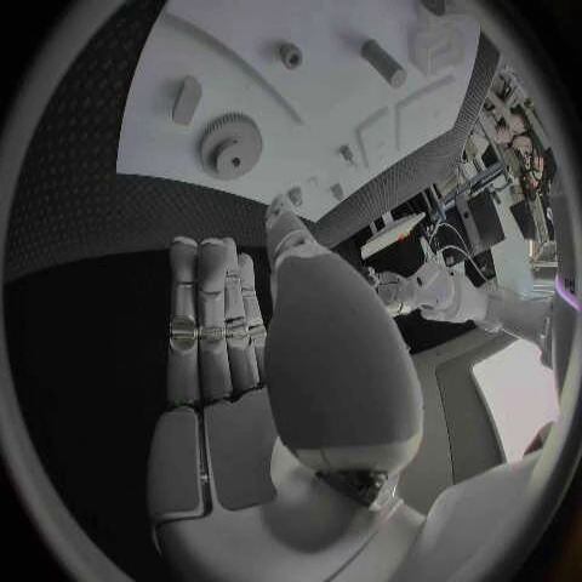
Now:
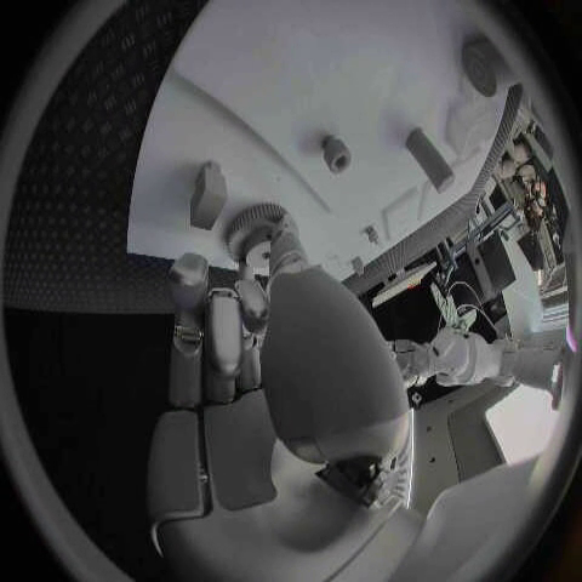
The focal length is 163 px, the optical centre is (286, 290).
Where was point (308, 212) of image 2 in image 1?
[279, 123]
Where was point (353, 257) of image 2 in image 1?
[332, 184]
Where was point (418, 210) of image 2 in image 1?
[395, 138]
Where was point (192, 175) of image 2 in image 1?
[173, 88]
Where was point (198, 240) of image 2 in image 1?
[179, 154]
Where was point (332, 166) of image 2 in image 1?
[287, 63]
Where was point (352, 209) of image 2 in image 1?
[322, 122]
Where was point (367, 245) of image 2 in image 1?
[346, 169]
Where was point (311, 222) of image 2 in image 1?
[282, 134]
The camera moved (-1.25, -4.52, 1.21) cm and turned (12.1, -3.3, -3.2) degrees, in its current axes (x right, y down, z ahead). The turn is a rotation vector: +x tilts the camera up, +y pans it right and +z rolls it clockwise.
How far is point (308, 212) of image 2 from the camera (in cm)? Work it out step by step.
Match in image 1: (279, 123)
Lens distortion: too large to triangulate
Estimated depth ≈ 13.9 cm
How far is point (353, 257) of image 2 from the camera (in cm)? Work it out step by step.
Match in image 1: (332, 184)
Lens distortion: too large to triangulate
Estimated depth ≈ 27.7 cm
